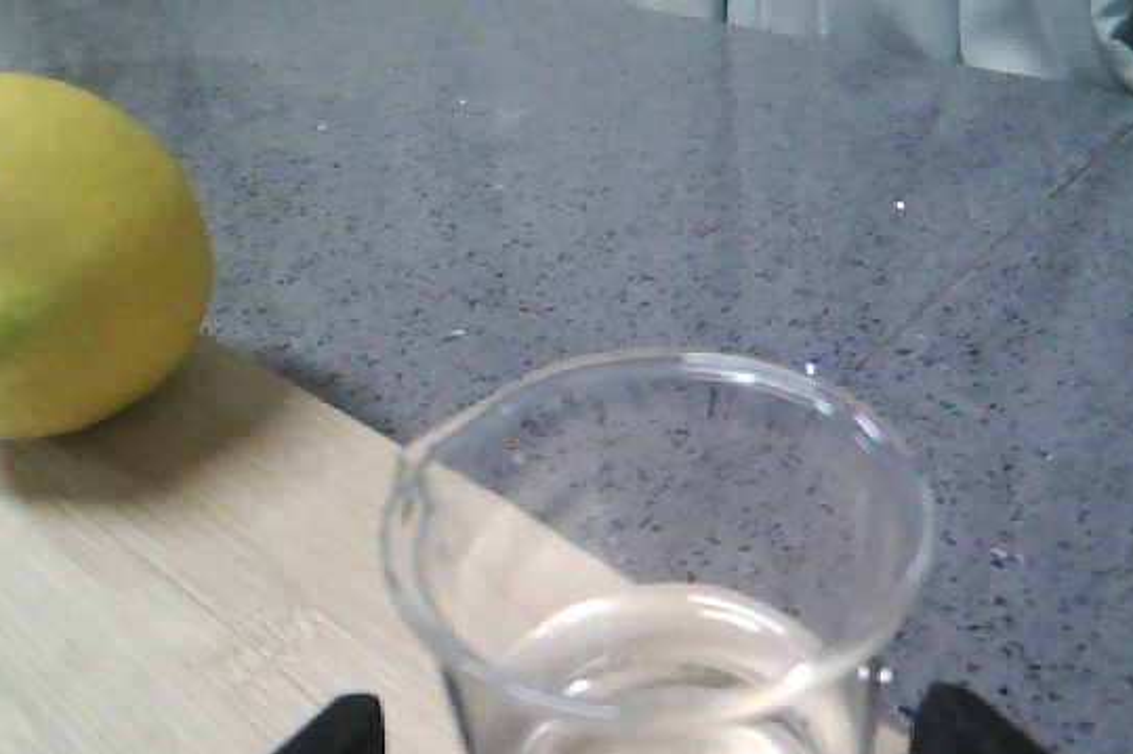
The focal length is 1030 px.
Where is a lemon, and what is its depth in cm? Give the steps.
Location: (95, 240)
Endpoints: (96, 97), (96, 421)
Apparent size = 421 - 97 = 324 px
Real size ≈ 5.8 cm
Depth = focal length * real size / apparent size = 1030 * 5.8 / 324 = 18.4 cm
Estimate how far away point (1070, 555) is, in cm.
19.8
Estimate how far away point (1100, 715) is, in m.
0.17
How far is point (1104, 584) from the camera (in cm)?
19.2
